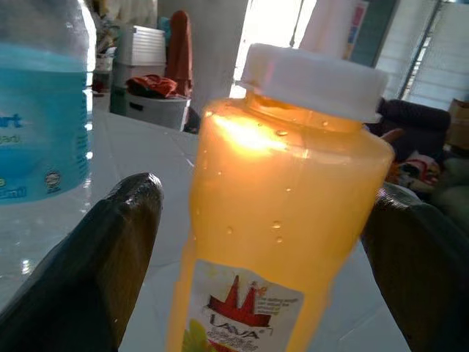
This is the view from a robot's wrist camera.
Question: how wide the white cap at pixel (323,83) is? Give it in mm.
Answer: Roughly 12 millimetres

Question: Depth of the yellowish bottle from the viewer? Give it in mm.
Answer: Roughly 74 millimetres

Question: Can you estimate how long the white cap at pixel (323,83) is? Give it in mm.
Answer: Roughly 33 millimetres

